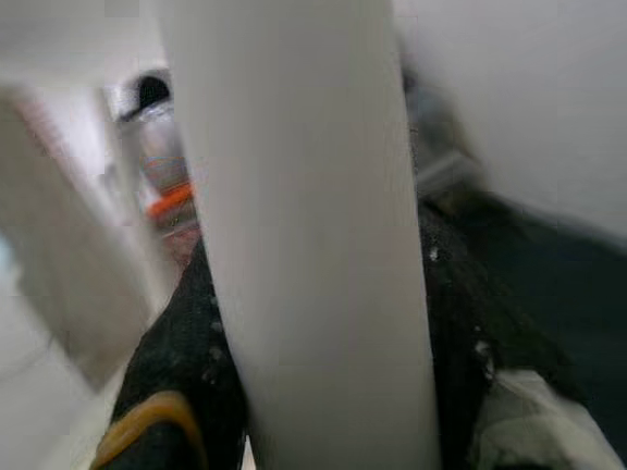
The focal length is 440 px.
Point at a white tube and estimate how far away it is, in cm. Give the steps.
Pixel: (290, 104)
Opposite edges: (201, 220), (413, 194)
Span in the image = sqrt((413 - 201)**2 + (220 - 194)**2) = 214 px
True span ~ 3.0 cm
Distance from the camera = focal length * true span / span in the image = 440 * 3.0 / 214 = 6.2 cm
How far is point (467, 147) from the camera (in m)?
0.835
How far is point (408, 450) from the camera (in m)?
0.061
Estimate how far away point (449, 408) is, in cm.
6.2
